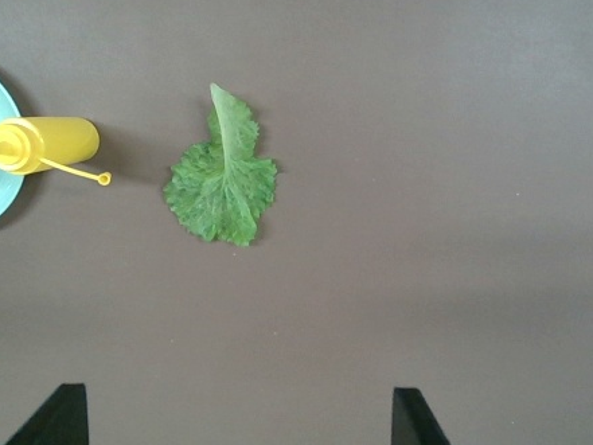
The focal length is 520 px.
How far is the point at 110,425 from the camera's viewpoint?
0.629 m

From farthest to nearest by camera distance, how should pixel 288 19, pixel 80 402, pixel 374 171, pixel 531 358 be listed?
pixel 531 358 > pixel 374 171 > pixel 288 19 > pixel 80 402

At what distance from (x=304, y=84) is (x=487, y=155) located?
0.214 meters

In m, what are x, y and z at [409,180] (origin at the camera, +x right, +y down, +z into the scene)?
(0.124, -0.046, 0.576)

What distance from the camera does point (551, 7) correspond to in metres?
0.542

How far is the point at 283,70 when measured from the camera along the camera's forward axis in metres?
0.548

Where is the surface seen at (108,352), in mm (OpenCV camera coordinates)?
(-223, 154, 609)

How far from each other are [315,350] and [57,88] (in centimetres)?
41.1

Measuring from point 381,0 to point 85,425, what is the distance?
50.3 cm

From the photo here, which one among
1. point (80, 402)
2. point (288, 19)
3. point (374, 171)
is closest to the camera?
point (80, 402)

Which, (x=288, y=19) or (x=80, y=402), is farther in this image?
(x=288, y=19)

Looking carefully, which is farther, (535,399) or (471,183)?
(535,399)

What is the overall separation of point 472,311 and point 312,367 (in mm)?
197

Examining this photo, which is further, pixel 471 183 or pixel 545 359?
pixel 545 359

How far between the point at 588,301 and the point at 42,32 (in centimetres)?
67.6

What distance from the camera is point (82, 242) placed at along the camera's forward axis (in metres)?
0.581

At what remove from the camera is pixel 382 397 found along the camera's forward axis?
62.9 cm

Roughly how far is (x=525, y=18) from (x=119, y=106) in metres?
0.439

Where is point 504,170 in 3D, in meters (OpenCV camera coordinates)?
(0.228, -0.058, 0.576)

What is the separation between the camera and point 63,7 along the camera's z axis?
1.729 feet

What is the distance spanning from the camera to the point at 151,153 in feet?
1.843

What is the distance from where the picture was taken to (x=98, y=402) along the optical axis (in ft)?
2.042

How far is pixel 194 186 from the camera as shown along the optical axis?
1.847 ft
